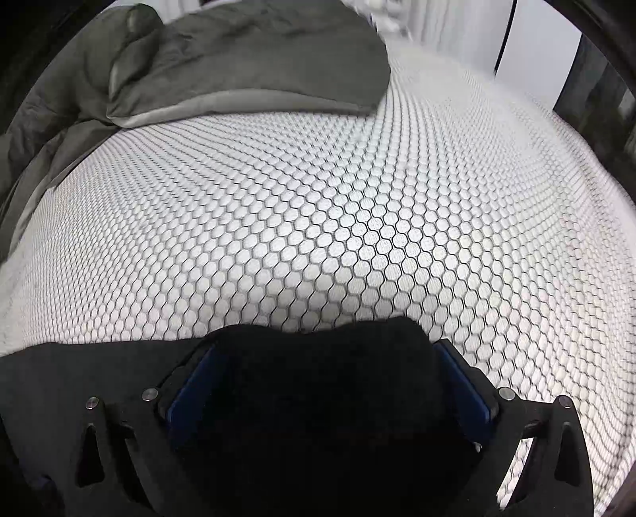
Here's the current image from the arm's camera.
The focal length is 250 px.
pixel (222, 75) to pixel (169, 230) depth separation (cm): 6.5
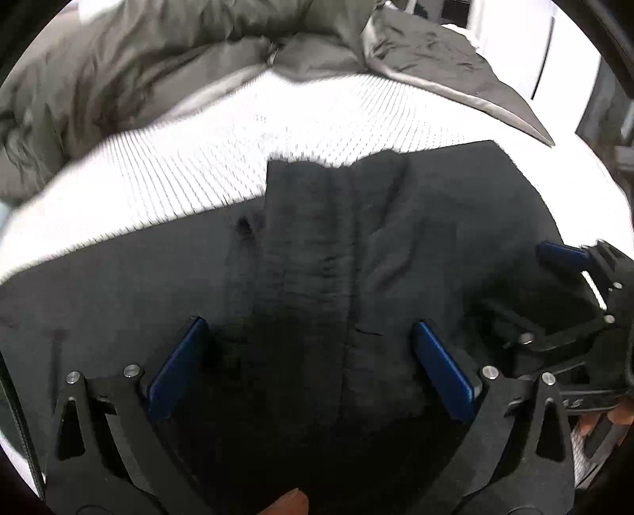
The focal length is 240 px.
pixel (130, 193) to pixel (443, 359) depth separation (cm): 14.1
